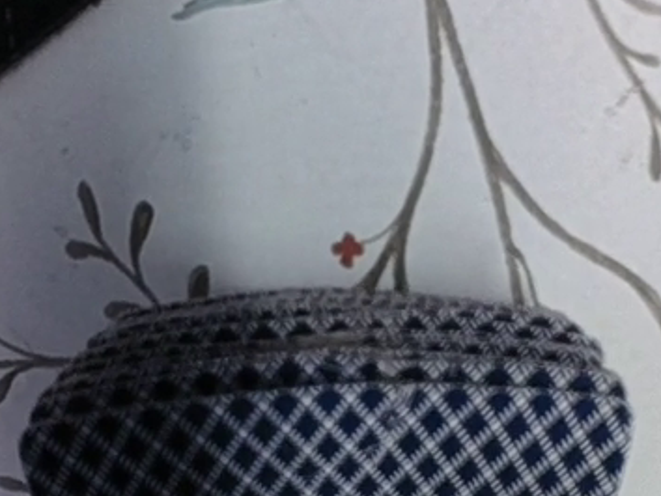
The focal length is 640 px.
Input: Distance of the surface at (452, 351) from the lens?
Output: About 6.1 cm.
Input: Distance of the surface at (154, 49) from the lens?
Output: About 7.5 cm.
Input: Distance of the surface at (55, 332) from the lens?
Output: About 8.9 cm.
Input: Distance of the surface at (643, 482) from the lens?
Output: About 9.5 cm.
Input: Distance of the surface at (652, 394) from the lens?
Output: About 8.9 cm.
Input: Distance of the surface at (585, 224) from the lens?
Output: About 8.0 cm.
